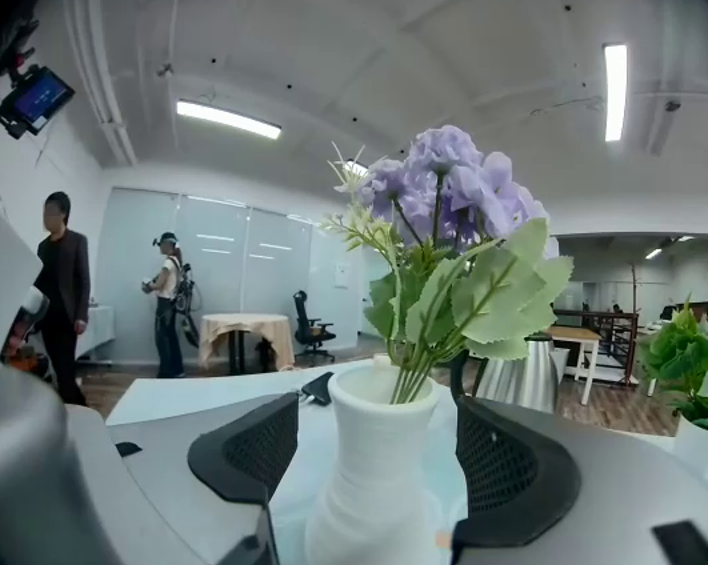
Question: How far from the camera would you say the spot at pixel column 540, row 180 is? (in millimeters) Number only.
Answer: 2300

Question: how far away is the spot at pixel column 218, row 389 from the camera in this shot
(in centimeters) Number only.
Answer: 41.6

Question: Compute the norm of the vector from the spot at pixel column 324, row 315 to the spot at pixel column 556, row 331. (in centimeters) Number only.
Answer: 364.0

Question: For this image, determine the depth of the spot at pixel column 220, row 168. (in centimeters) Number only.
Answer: 282.9

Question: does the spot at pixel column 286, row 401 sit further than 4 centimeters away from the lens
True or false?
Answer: true

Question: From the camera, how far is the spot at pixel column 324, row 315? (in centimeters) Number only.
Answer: 384.4

